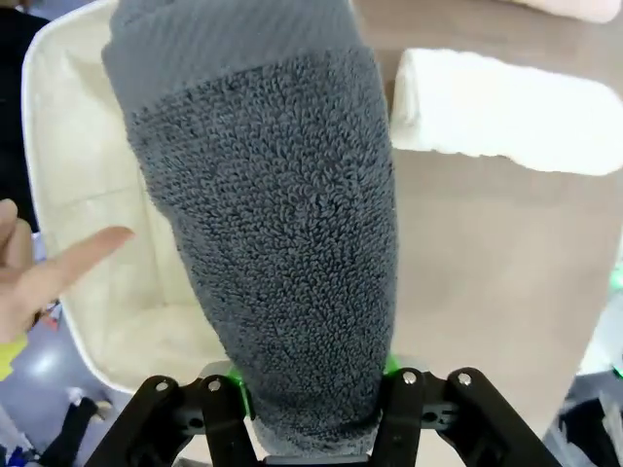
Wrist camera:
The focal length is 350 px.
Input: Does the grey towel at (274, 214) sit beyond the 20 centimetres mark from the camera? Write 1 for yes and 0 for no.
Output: 0
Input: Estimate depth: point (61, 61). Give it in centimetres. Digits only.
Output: 19.0
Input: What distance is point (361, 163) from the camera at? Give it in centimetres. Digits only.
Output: 8.5
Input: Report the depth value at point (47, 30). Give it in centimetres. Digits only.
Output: 15.2
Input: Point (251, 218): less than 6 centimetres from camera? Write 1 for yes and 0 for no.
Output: 0
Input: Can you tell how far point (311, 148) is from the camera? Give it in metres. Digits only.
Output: 0.080
